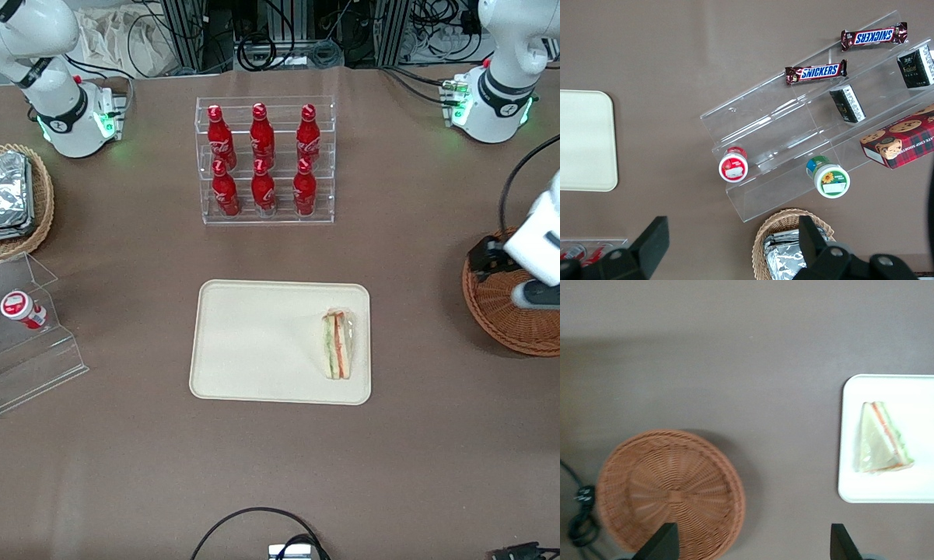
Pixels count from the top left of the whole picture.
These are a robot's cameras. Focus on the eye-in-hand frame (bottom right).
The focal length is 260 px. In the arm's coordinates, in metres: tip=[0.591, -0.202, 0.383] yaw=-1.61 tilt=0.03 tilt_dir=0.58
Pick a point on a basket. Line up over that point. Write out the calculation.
Basket: pixel (674, 494)
Spot straight below the gripper: (771, 442)
Gap right in the picture ≈ -0.205 m
Gap up in the picture ≈ -0.106 m
Picture right, in the arm's axes = (cos(yaw), sin(yaw)) = (cos(-1.61), sin(-1.61)) = (-0.039, -0.999)
Picture up, in the arm's axes = (-sin(yaw), cos(yaw)) = (0.999, -0.039)
Move = gap right × picture right + gap up × picture up = -0.205 × (-0.039, -0.999) + (-0.106) × (0.999, -0.039) = (-0.098, 0.209) m
Target = tip + move = (0.591, -0.202) + (-0.098, 0.209) = (0.493, 0.007) m
Length of the move = √((-0.098)² + 0.209²) = 0.231 m
Already lined up (within 0.02 m)? 0.231 ≥ 0.02, so no
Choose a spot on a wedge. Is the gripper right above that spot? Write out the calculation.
Wedge: pixel (882, 440)
Spot straight below the gripper: (771, 442)
Gap right in the picture ≈ 0.199 m
Gap up in the picture ≈ 0.013 m
Picture right, in the arm's axes = (cos(yaw), sin(yaw)) = (cos(-1.61), sin(-1.61)) = (-0.039, -0.999)
Picture up, in the arm's axes = (-sin(yaw), cos(yaw)) = (0.999, -0.039)
Move = gap right × picture right + gap up × picture up = 0.199 × (-0.039, -0.999) + 0.013 × (0.999, -0.039) = (0.005, -0.199) m
Target = tip + move = (0.591, -0.202) + (0.005, -0.199) = (0.596, -0.401) m
Length of the move = √(0.005² + (-0.199)²) = 0.199 m
Lined up (within 0.02 m)? 0.199 ≥ 0.02, so no
